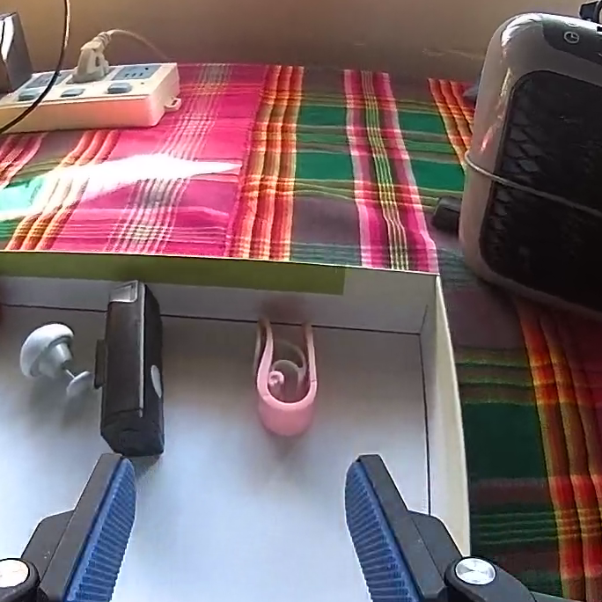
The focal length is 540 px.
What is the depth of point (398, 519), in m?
0.091
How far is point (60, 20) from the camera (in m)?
0.510
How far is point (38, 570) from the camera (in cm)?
7.8
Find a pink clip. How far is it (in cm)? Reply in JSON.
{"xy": [285, 378], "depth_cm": 19.9}
